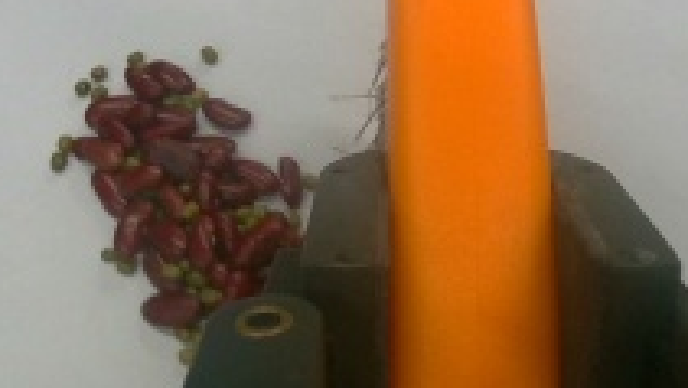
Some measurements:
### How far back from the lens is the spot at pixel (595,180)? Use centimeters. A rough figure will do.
9

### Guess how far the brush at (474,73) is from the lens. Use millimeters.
82

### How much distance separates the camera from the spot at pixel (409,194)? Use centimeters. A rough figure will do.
8

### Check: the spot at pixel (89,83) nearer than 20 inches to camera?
Yes

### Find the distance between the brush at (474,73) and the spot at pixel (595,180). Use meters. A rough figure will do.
0.02

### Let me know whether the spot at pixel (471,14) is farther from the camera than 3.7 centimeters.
Yes

